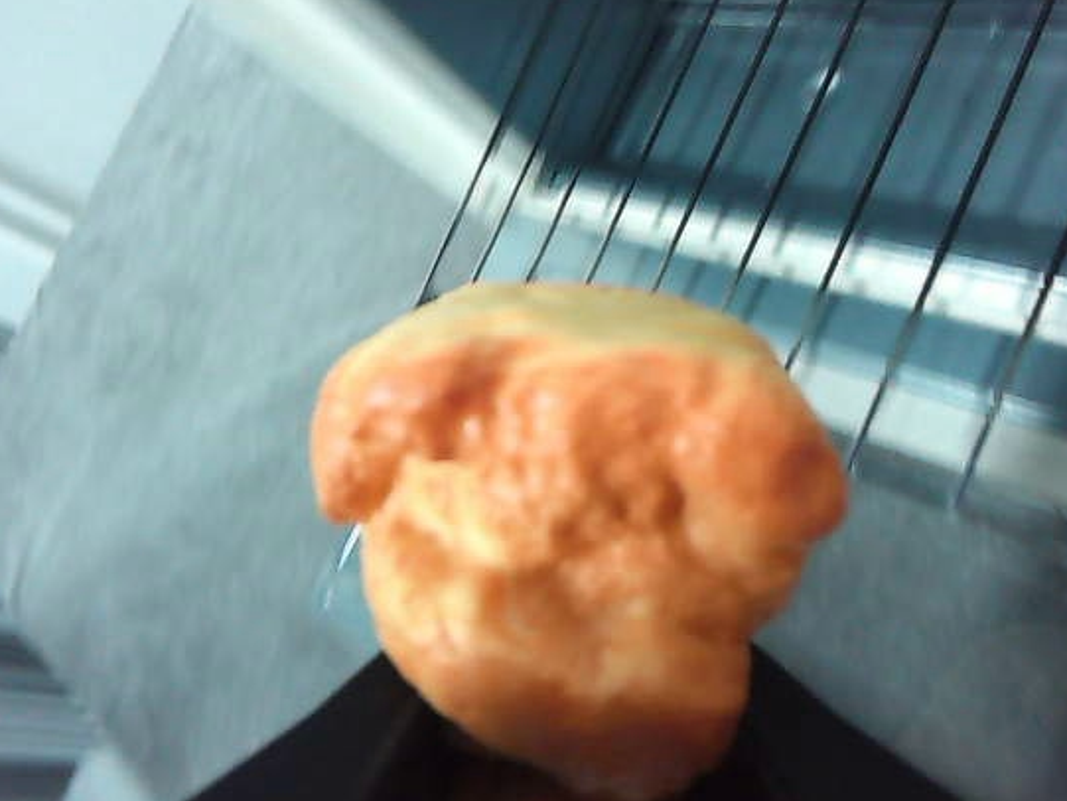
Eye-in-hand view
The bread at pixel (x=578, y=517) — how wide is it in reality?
I'd estimate 4.5 centimeters.
